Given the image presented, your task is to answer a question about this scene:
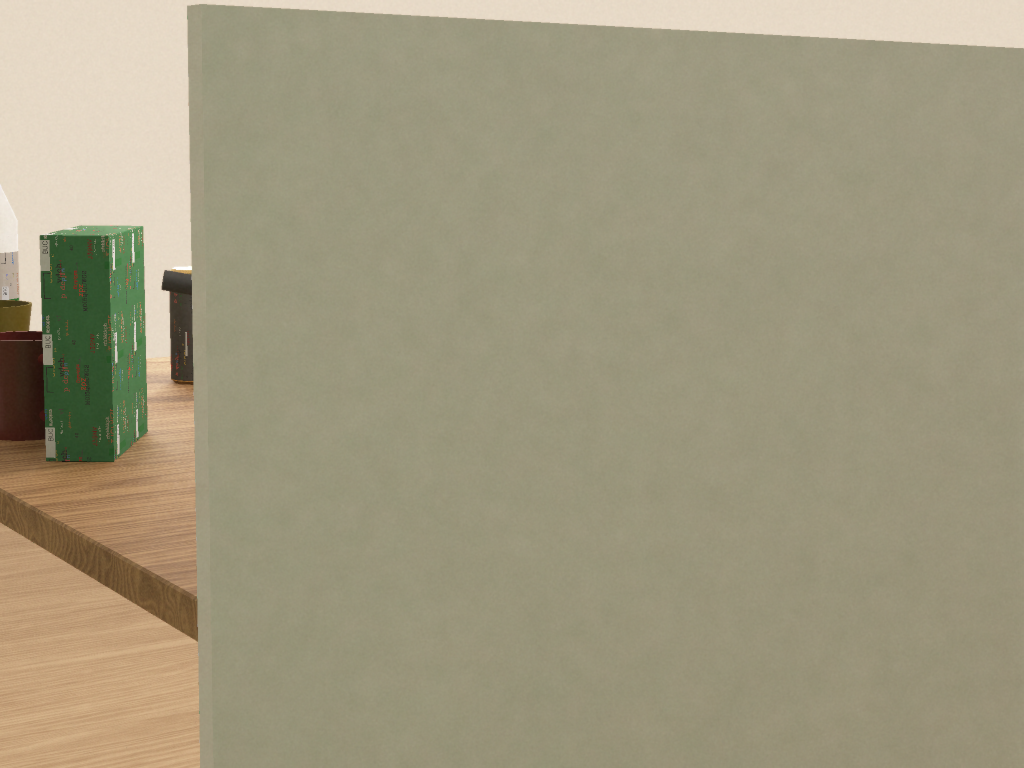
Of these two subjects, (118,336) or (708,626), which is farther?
(118,336)

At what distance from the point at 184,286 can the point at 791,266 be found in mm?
772

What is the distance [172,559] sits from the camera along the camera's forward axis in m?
1.186

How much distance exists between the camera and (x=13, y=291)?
78.59 inches

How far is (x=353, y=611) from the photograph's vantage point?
1.106 meters

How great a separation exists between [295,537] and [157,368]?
3.562 ft

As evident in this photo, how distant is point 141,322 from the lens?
5.377 ft

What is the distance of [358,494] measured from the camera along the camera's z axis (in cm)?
109.7

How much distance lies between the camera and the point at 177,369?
1979mm

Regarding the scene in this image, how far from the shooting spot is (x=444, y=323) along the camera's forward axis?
1117 millimetres

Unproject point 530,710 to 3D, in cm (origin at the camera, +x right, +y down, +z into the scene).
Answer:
(1.3, 23.0, 120.0)

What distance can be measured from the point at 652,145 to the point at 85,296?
57.1 centimetres

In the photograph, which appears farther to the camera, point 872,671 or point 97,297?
point 97,297

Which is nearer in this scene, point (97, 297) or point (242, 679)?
point (242, 679)

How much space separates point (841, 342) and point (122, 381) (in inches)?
25.78

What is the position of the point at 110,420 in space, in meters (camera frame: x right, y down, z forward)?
(-0.358, 0.033, 1.518)

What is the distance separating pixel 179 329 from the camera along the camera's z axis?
197.0cm
